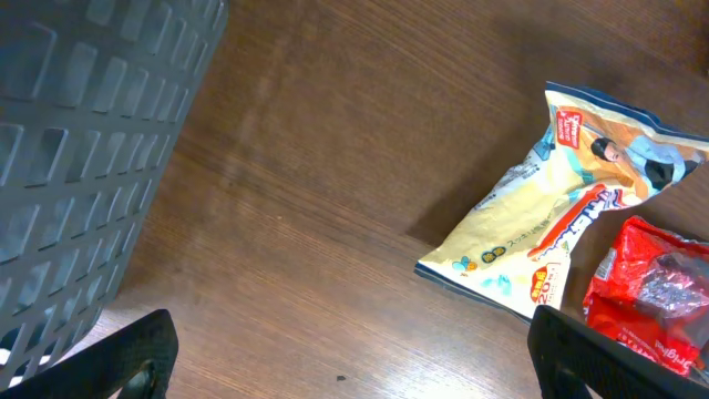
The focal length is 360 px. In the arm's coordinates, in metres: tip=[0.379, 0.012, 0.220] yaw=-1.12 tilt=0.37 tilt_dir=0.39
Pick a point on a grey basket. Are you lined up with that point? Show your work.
Grey basket: pixel (78, 145)
Where the gripper would land: (347, 217)
Error right in the image ≈ -0.125 m
Error up in the image ≈ 0.052 m
Image right, in the arm's axes = (cos(yaw), sin(yaw)) = (cos(-1.12), sin(-1.12)) = (0.436, -0.900)
Image up, in the arm's axes = (-sin(yaw), cos(yaw)) = (0.900, 0.436)
Move = error right × image right + error up × image up = -0.125 × (0.436, -0.900) + 0.052 × (0.900, 0.436) = (-0.008, 0.135) m
Goal = tip + move = (0.379, 0.012) + (-0.008, 0.135) = (0.371, 0.147) m
Length of the move = √((-0.008)² + 0.135²) = 0.135 m
Lined up (within 0.02 m)? 0.135 ≥ 0.02, so no
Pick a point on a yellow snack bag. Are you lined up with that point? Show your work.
Yellow snack bag: pixel (554, 216)
Where the gripper would land: (347, 217)
Error right in the image ≈ 0.156 m
Error up in the image ≈ 0.008 m
Image right, in the arm's axes = (cos(yaw), sin(yaw)) = (cos(-1.12), sin(-1.12)) = (0.436, -0.900)
Image up, in the arm's axes = (-sin(yaw), cos(yaw)) = (0.900, 0.436)
Move = error right × image right + error up × image up = 0.156 × (0.436, -0.900) + 0.008 × (0.900, 0.436) = (0.075, -0.137) m
Goal = tip + move = (0.379, 0.012) + (0.075, -0.137) = (0.454, -0.125) m
Length of the move = √(0.075² + (-0.137)²) = 0.156 m
Lined up (within 0.02 m)? 0.156 ≥ 0.02, so no
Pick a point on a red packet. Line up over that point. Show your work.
Red packet: pixel (654, 290)
Where the gripper would land: (347, 217)
Error right in the image ≈ 0.255 m
Error up in the image ≈ -0.056 m
Image right, in the arm's axes = (cos(yaw), sin(yaw)) = (cos(-1.12), sin(-1.12)) = (0.436, -0.900)
Image up, in the arm's axes = (-sin(yaw), cos(yaw)) = (0.900, 0.436)
Move = error right × image right + error up × image up = 0.255 × (0.436, -0.900) + (-0.056) × (0.900, 0.436) = (0.061, -0.254) m
Goal = tip + move = (0.379, 0.012) + (0.061, -0.254) = (0.440, -0.242) m
Length of the move = √(0.061² + (-0.254)²) = 0.261 m
Already lined up (within 0.02 m)? 0.261 ≥ 0.02, so no
